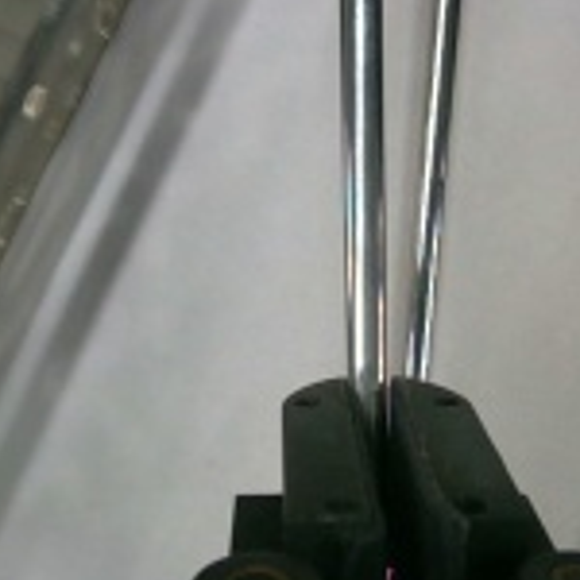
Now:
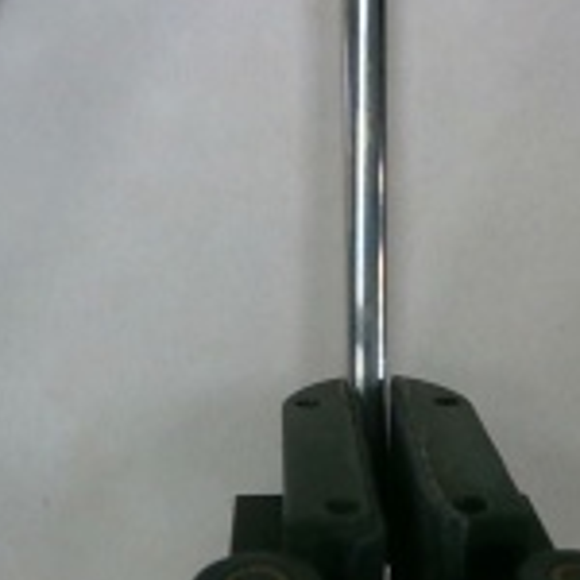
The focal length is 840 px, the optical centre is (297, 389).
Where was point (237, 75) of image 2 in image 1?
[325, 196]
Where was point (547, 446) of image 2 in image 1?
[528, 422]
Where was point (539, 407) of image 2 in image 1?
[522, 398]
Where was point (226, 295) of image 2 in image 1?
[321, 332]
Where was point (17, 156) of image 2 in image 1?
[190, 249]
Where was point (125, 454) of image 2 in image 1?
[260, 432]
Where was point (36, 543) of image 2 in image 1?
[204, 490]
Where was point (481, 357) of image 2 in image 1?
[484, 367]
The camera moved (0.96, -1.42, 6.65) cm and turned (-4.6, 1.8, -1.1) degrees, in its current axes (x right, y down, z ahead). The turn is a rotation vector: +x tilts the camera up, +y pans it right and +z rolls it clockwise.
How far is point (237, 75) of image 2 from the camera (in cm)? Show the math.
Match in image 1: (325, 196)
Lens distortion: small
With the camera's turn undone = (325, 196) rotated by (4.6, -1.8, 1.1) degrees = (303, 124)
Disparity in x = 303 − 237 = 66 px
Pixels from centre = 303 − 297 = 6 px
Depth = (focal length × move right − pixels from centre × move ahead) / disparity = (840 × 0.96 − 6 × 6.65) / 66 = (806.4 − 39.9) / 66 = 766.5 / 66 = 11.6 cm
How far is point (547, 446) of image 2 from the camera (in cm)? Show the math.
Match in image 1: (528, 422)
Lens distortion: small
With the camera's turn undone = (528, 422) rotated by (4.6, -1.8, 1.1) degrees = (500, 359)
Disparity in y = 359 − 446 = -87 px
Pixels from centre = 359 − 389 = -30 px
Depth = (focal length × move down − pixels from centre × move ahead) / disparity = (840 × (-1.42) − (-30) × 6.65) / (-87) = (-1192.8 − (-199.5)) / (-87) = -993.3 / (-87) = 11.4 cm
